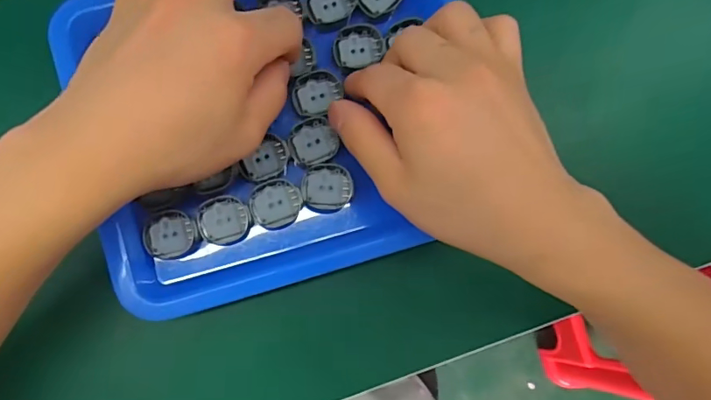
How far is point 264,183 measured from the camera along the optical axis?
26.7 cm

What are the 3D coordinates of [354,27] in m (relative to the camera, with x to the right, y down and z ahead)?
(-0.002, -0.099, 0.287)

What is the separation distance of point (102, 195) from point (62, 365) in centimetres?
15.9

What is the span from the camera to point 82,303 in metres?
0.290

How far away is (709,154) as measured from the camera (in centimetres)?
51.5

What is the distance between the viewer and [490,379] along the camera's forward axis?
1.021 m

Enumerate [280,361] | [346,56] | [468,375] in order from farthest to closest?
[468,375]
[280,361]
[346,56]

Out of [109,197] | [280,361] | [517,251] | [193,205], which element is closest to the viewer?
[109,197]

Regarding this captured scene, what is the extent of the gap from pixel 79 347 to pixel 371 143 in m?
0.218

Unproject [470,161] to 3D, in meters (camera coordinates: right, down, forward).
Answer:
(0.047, -0.016, 0.209)

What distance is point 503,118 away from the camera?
21.6 cm

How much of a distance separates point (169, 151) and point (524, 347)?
0.986 m

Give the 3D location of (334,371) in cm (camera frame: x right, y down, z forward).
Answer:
(-1.4, 11.1, 31.4)

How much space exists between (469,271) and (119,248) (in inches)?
7.90

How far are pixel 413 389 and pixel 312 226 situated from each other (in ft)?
0.708

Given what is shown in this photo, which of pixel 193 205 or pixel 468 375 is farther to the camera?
pixel 468 375

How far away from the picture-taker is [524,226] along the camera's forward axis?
0.699 ft

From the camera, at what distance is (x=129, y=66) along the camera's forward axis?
7.50 inches

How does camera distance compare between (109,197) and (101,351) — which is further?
(101,351)

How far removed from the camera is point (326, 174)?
27.7 centimetres

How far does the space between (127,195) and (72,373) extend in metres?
0.160

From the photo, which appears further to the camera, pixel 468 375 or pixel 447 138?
pixel 468 375

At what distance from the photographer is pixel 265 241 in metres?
0.271
